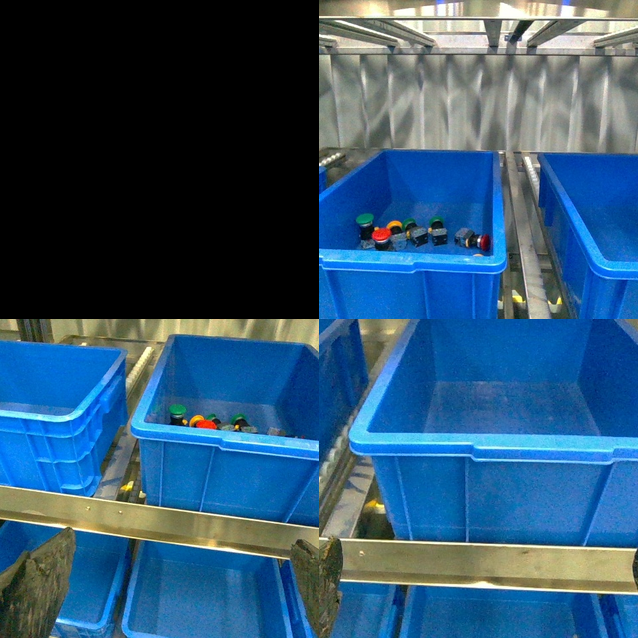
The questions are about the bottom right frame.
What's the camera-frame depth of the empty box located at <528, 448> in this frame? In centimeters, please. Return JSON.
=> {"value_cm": 29.5}
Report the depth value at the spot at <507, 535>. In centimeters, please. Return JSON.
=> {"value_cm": 40.0}
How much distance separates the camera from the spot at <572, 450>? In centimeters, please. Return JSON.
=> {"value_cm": 29.4}
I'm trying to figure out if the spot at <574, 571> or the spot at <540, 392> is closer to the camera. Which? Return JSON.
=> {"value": "spot at <574, 571>"}
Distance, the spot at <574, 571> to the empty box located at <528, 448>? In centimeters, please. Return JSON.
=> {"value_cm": 17.3}
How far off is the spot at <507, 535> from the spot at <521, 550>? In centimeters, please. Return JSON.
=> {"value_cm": 3.5}
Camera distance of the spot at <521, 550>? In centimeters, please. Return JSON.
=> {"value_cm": 36.9}
